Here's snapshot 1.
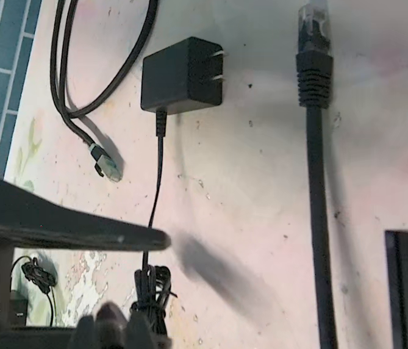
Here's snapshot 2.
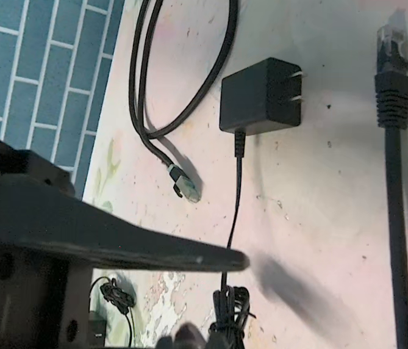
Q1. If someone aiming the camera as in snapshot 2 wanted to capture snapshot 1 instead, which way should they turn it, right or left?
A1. Right

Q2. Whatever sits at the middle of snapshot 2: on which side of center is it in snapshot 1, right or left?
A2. Left

